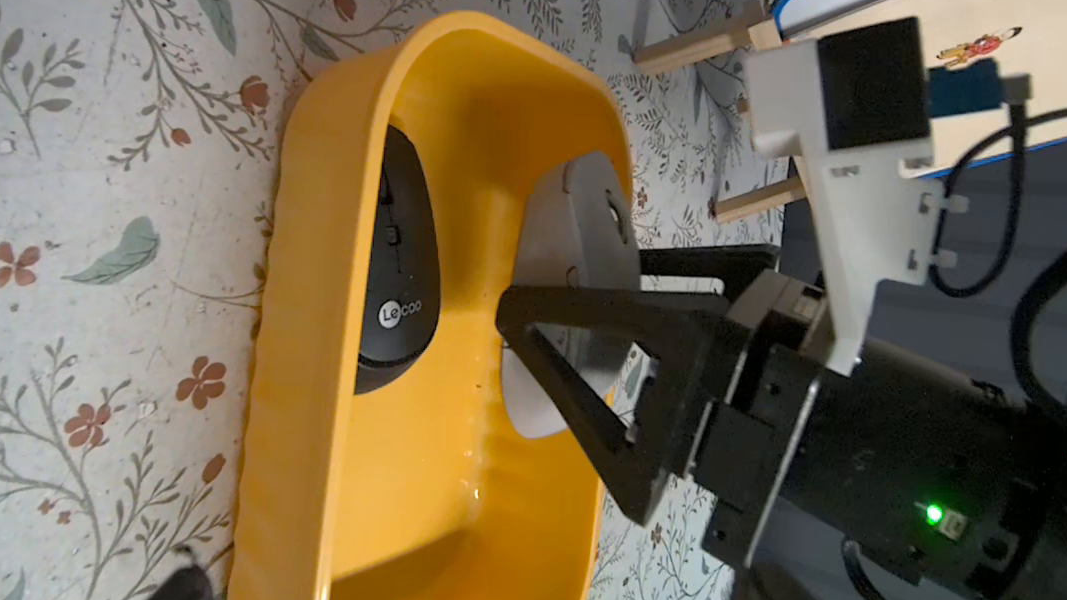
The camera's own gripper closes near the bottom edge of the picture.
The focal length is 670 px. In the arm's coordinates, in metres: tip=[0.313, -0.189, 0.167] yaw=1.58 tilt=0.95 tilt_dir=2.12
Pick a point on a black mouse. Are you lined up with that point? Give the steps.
Black mouse: at (406, 282)
Going straight down, the gripper lands at: (60, 397)
Gap right in the picture ≈ 0.103 m
Gap up in the picture ≈ 0.023 m
Picture right, in the arm's axes = (cos(yaw), sin(yaw)) = (cos(1.58), sin(1.58)) = (-0.009, 1.000)
Picture up, in the arm's axes = (-sin(yaw), cos(yaw)) = (-1.000, -0.009)
Move = gap right × picture right + gap up × picture up = 0.103 × (-0.009, 1.000) + 0.023 × (-1.000, -0.009) = (-0.024, 0.103) m
Target = tip + move = (0.313, -0.189) + (-0.024, 0.103) = (0.289, -0.086) m
Length of the move = √((-0.024)² + 0.103²) = 0.106 m
Lined up (within 0.02 m)? 0.106 ≥ 0.02, so no
